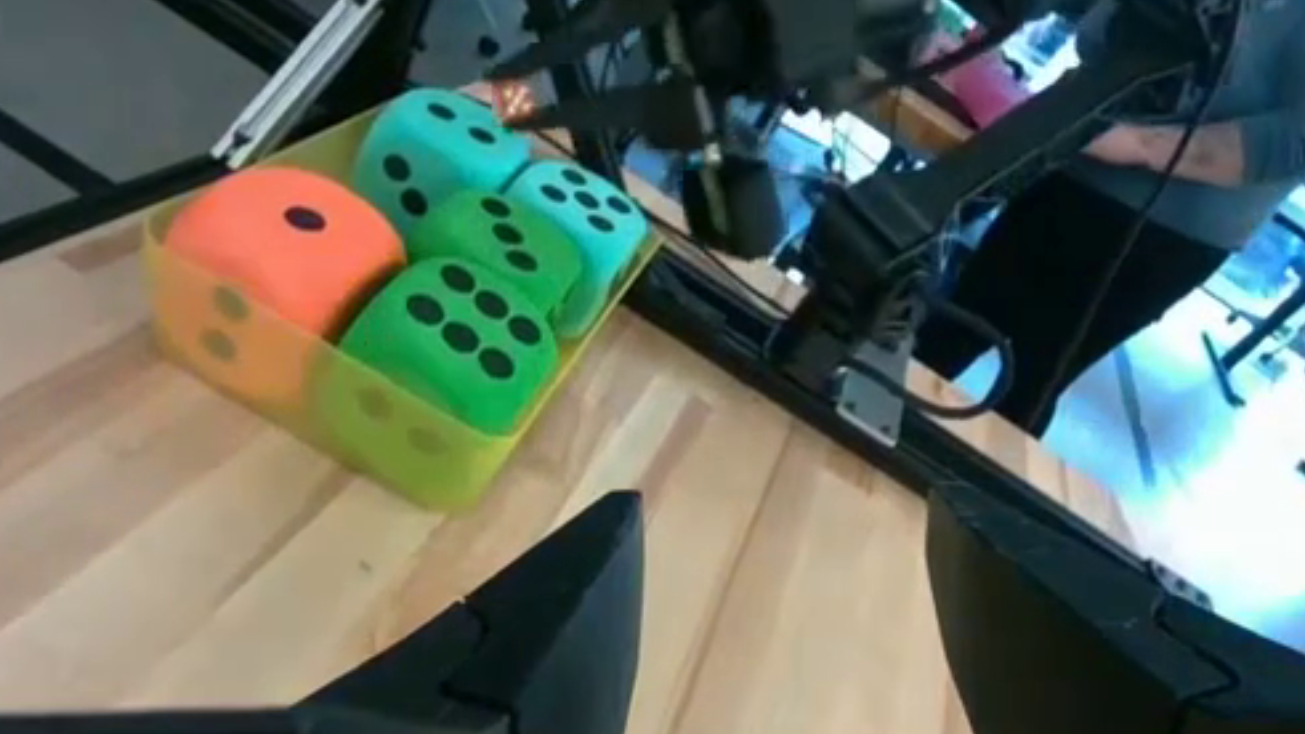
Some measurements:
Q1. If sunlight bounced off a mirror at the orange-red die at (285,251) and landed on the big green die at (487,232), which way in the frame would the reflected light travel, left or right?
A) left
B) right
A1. B)

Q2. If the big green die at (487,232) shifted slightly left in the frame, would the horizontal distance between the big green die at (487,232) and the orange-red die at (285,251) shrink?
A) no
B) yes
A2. B)

